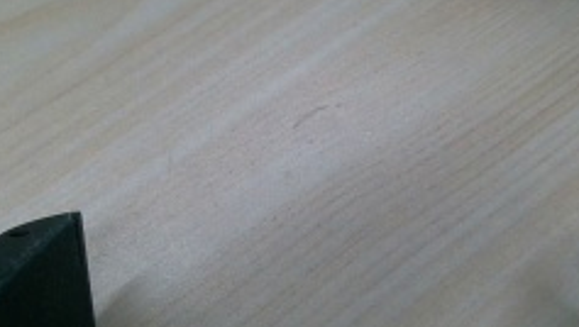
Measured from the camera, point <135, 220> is 11.0 centimetres away.
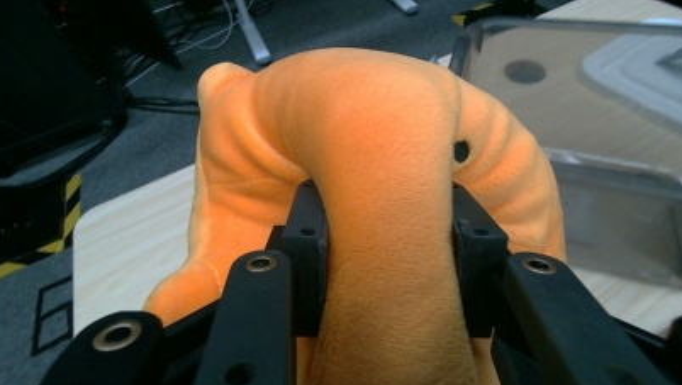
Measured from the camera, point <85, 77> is 135.9 centimetres away.
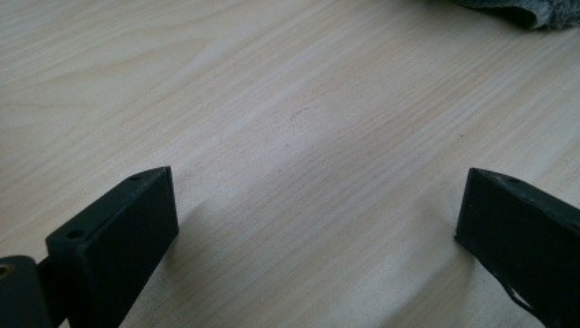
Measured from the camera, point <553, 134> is 11.5 centimetres away.
